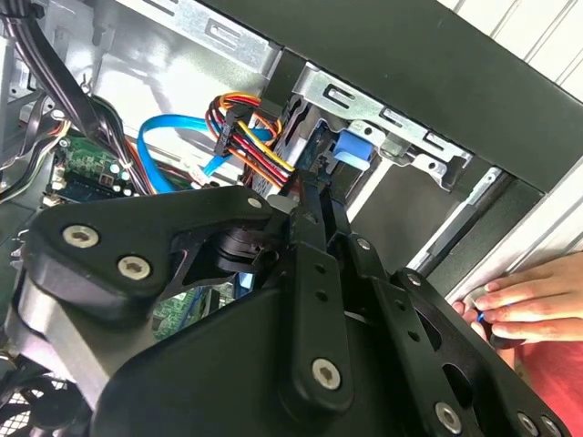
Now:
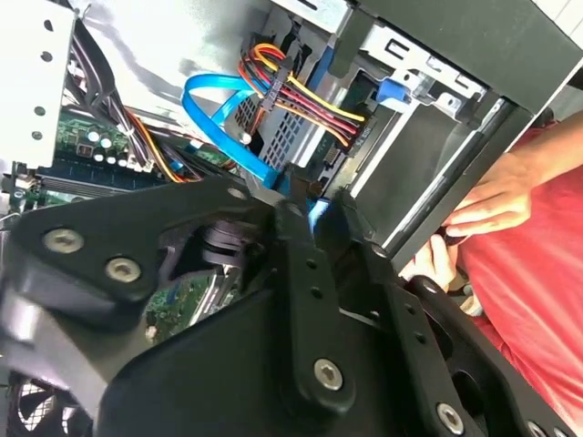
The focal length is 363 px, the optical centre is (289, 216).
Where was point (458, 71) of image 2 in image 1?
[425, 129]
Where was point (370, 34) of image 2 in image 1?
[303, 77]
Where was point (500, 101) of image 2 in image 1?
[495, 171]
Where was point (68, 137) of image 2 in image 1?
[96, 166]
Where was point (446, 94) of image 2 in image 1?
[424, 155]
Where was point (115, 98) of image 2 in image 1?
[116, 133]
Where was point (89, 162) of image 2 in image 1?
[109, 191]
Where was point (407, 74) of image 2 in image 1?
[368, 127]
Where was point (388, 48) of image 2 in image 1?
[328, 94]
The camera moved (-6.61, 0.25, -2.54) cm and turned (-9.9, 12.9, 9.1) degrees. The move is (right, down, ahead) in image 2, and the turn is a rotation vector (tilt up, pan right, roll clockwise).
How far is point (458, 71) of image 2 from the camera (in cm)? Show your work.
Same point in image 1: (425, 129)
Lens distortion: small
With the camera's turn undone = (425, 129) rotated by (9.9, -12.9, -9.1) degrees = (323, 51)
Parallax in x = 323 - 458 = -135 px
Pixels from centre = 323 - 289 = 34 px
Depth = (focal length * move right - pixels from centre * move ahead) / parallax = (363 * (-6.61) - 34 * (-2.54)) / (-135) = (-2399.43 - (-86.36)) / (-135) = -2313.07 / (-135) = 17.1 cm
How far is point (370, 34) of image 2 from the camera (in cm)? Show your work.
Same point in image 1: (303, 77)
Lens distortion: small
With the camera's turn undone = (303, 77) rotated by (9.9, -12.9, -9.1) degrees = (188, 1)
Parallax in x = 188 - 370 = -182 px
Pixels from centre = 188 - 289 = -101 px
Depth = (focal length * move right - pixels from centre * move ahead) / parallax = (363 * (-6.61) - (-101) * (-2.54)) / (-182) = (-2399.43 - 256.54) / (-182) = -2655.97 / (-182) = 14.6 cm
